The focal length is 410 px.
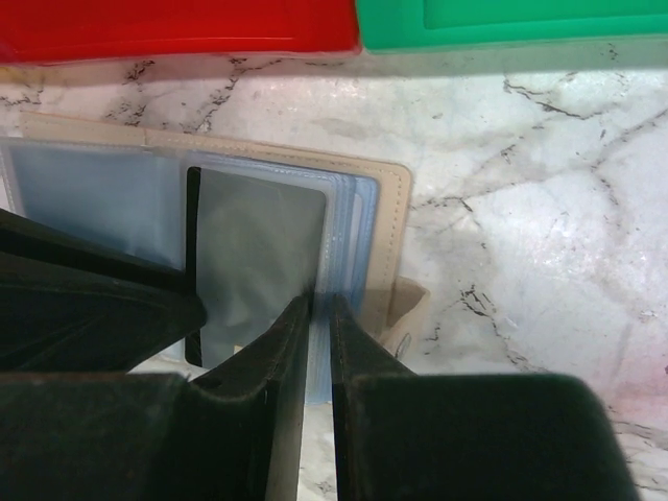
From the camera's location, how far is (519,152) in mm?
130

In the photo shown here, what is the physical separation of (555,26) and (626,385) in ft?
0.407

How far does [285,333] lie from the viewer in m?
0.104

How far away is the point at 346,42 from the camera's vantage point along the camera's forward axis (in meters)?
0.102

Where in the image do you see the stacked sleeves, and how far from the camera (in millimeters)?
[353, 246], 145 millimeters

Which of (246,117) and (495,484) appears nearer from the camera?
(495,484)

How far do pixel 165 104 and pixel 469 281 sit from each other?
0.131 m

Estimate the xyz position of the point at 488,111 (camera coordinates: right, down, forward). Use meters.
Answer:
(0.048, -0.045, 0.129)

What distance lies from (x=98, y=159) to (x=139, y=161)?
0.017 meters

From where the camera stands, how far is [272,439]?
0.062 m

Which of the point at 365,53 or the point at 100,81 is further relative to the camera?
the point at 100,81

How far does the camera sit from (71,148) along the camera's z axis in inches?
6.42

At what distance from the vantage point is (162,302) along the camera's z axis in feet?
0.484

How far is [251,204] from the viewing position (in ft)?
0.483

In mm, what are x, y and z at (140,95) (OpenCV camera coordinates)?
(-76, -61, 156)

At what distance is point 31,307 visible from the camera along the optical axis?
0.110 m

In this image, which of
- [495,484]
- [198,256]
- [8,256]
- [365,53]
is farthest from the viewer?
[198,256]

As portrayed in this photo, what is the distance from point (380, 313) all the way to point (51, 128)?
0.157m
